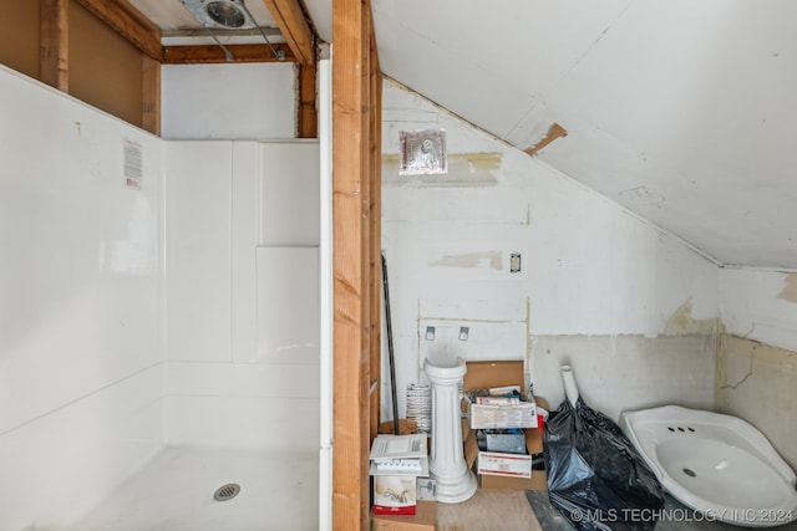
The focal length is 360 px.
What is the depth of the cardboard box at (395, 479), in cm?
160.2
